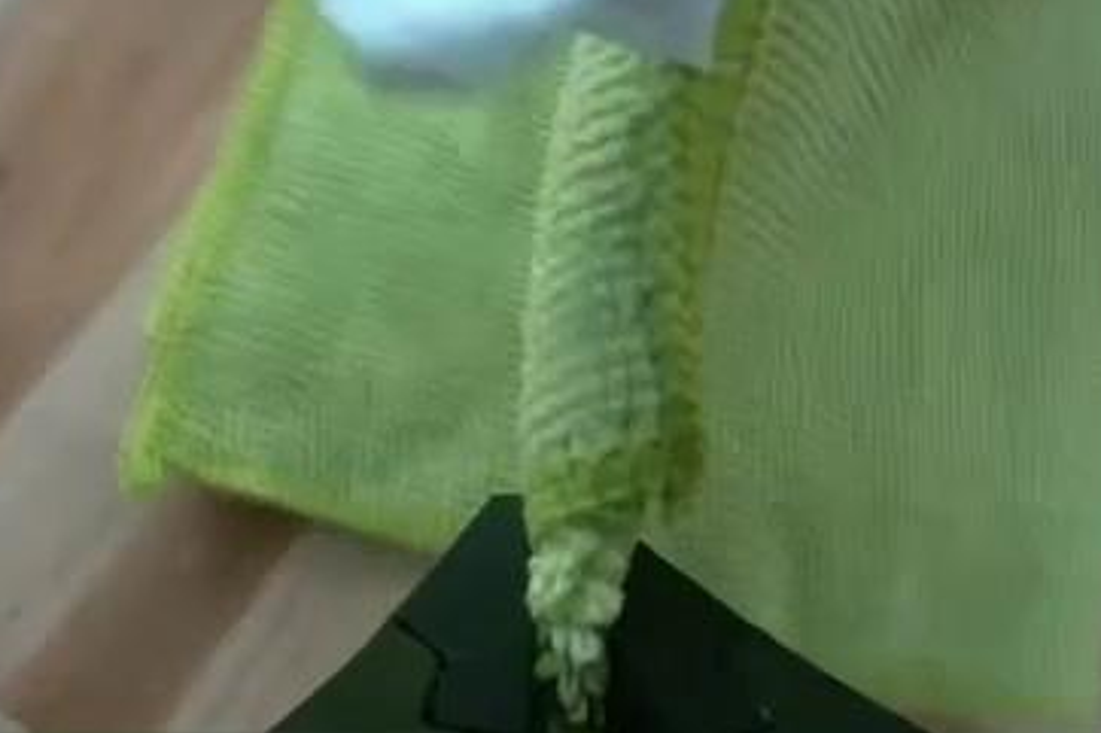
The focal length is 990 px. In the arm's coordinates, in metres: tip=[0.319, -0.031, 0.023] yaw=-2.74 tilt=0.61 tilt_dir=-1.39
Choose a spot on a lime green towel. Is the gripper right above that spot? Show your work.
Lime green towel: at (929, 120)
Going straight down, the gripper lands at: (500, 566)
Error right in the picture ≈ 0.060 m
Error up in the picture ≈ 0.062 m
Picture right, in the arm's axes = (cos(yaw), sin(yaw)) = (cos(-2.74), sin(-2.74)) = (-0.920, -0.391)
Picture up, in the arm's axes = (-sin(yaw), cos(yaw)) = (0.391, -0.920)
Move = error right × picture right + error up × picture up = 0.060 × (-0.920, -0.391) + 0.062 × (0.391, -0.920) = (-0.031, -0.081) m
Target = tip + move = (0.319, -0.031) + (-0.031, -0.081) = (0.288, -0.112) m
Distance to move = √((-0.031)² + (-0.081)²) = 0.087 m
Lined up (within 0.02 m)? 0.087 ≥ 0.02, so no
